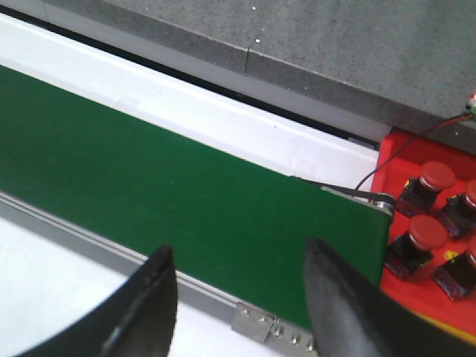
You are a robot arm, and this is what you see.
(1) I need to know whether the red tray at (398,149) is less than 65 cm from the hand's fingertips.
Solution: Yep.
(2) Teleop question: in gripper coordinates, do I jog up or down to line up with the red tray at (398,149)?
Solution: Down.
